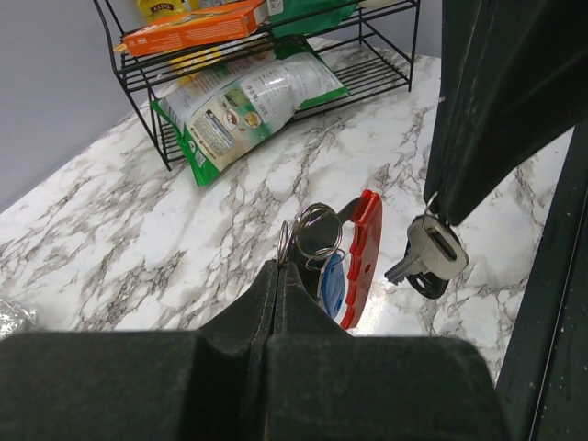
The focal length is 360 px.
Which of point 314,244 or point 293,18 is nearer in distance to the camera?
point 314,244

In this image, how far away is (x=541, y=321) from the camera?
0.361 meters

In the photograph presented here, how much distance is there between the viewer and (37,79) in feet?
1.823

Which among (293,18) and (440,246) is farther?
(293,18)

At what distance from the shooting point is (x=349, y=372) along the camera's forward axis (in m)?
0.032

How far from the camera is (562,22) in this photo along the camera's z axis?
3.70 inches

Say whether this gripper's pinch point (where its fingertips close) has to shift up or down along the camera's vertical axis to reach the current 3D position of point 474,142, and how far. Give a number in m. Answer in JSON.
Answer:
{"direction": "up", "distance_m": 0.043}

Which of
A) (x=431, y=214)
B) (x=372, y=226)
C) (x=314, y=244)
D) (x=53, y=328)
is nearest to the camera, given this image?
(x=431, y=214)

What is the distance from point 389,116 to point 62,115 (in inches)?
21.62

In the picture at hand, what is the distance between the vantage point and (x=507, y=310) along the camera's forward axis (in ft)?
1.211

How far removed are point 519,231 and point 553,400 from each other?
0.185 metres

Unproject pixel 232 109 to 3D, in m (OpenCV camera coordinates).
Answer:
(-0.090, -0.163, 0.509)

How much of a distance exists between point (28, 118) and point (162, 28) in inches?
10.91

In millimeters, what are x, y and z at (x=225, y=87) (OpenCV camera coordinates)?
(-101, -195, 509)

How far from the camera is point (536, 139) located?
0.118 m

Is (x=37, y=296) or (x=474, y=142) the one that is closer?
(x=474, y=142)

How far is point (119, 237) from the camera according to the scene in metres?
0.501

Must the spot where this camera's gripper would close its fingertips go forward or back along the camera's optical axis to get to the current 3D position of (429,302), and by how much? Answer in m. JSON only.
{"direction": "forward", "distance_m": 0.237}

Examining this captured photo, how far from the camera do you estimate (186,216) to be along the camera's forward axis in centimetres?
50.8

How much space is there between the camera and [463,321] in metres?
0.369

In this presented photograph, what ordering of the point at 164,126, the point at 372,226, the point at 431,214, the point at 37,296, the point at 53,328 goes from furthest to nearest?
the point at 164,126 → the point at 37,296 → the point at 53,328 → the point at 372,226 → the point at 431,214

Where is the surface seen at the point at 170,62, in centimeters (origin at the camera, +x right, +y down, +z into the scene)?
(-17.4, -22.5, 49.4)

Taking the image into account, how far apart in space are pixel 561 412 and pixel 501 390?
1.87 inches

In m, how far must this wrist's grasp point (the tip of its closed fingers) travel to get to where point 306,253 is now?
0.014

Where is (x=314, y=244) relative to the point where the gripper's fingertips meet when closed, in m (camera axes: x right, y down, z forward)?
(0.014, -0.010, 0.008)

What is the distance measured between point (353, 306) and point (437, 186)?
0.150 metres

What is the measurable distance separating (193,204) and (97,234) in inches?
5.56
